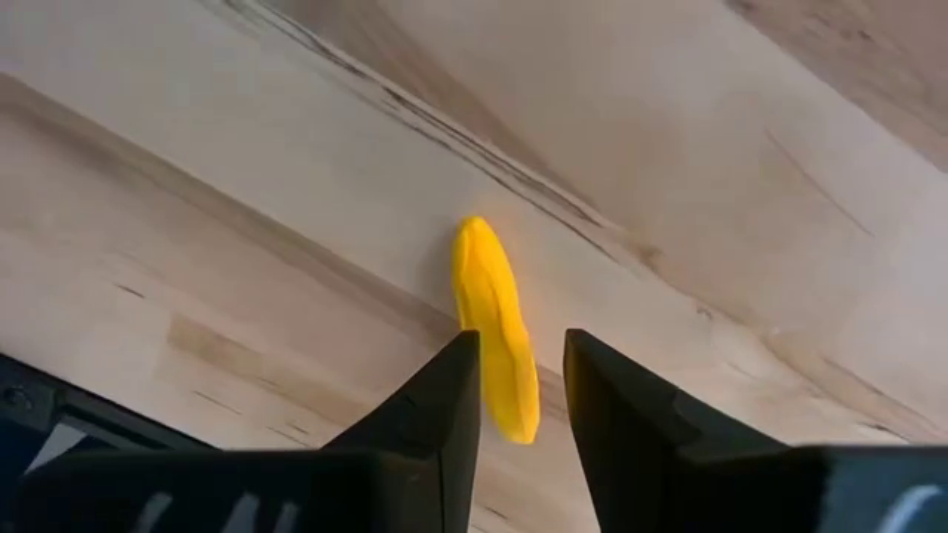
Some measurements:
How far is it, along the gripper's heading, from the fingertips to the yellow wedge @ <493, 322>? 0.9cm
